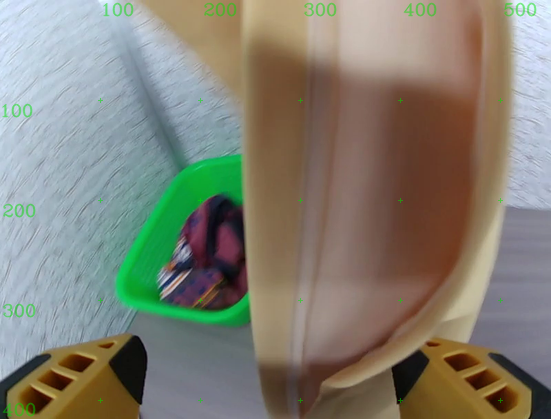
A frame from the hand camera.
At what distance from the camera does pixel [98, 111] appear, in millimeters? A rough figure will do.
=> 464 millimeters
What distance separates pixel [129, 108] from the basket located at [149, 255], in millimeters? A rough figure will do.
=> 315 millimeters
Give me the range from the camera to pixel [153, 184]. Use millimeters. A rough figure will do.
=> 619 millimeters
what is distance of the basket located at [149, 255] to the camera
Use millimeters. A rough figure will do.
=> 494 millimeters
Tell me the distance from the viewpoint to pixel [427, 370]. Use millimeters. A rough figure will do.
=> 67 millimeters
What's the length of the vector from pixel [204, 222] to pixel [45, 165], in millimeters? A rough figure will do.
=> 312 millimeters
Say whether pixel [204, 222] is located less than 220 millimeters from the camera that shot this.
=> no
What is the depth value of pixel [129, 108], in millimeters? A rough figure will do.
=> 534 millimeters
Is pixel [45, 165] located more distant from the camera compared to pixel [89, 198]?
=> no
